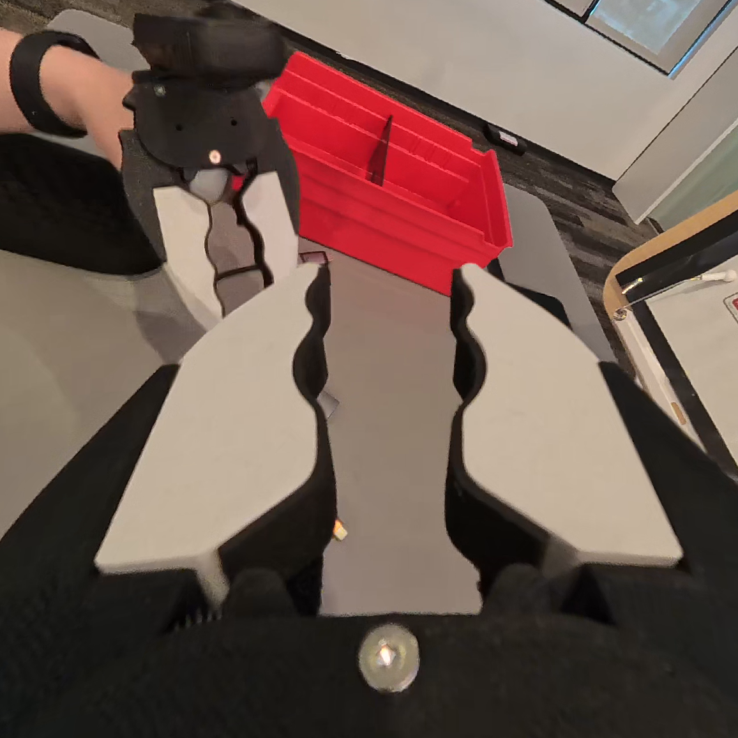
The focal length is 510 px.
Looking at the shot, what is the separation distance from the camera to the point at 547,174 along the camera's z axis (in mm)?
3024

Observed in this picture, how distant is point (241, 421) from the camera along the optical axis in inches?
3.34

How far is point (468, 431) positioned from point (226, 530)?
3.7cm

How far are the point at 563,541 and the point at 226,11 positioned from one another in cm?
23.4

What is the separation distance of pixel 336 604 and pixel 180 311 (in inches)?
9.84

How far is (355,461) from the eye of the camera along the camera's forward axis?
42.1 centimetres

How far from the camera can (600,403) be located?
8.4 centimetres

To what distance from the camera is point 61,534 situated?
0.07 metres

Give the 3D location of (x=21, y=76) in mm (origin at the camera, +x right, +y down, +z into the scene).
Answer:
(-214, -183, 310)

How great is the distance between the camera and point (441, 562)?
0.40 meters

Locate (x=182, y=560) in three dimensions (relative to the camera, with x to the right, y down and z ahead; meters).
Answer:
(-0.022, 0.022, 0.068)

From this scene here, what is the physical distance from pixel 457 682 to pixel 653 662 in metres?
0.02

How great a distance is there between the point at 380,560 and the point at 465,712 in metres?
0.35

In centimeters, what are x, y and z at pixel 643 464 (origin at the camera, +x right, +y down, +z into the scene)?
(4.0, 1.3, 7.5)

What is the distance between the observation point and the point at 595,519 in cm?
6.9

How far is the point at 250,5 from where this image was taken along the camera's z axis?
2.45 metres

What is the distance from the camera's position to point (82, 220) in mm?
416
